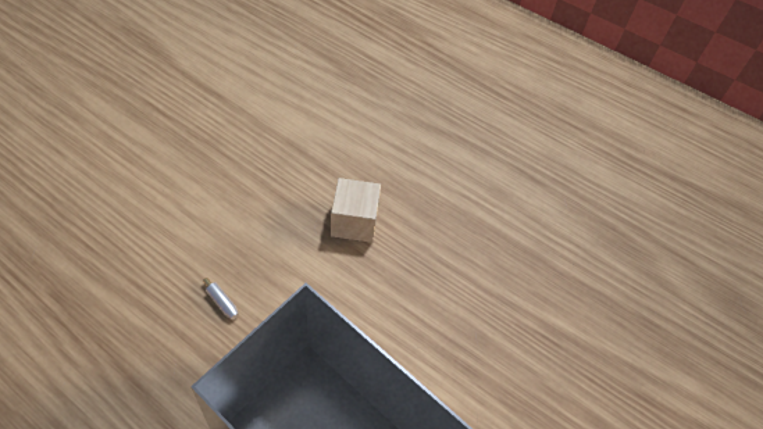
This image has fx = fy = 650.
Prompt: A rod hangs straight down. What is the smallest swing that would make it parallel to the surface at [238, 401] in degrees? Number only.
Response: 1

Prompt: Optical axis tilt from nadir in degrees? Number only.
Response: 34

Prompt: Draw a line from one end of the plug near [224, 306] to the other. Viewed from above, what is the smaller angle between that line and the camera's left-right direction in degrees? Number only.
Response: 48

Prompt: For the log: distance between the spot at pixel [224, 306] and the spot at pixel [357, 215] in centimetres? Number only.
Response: 14.5

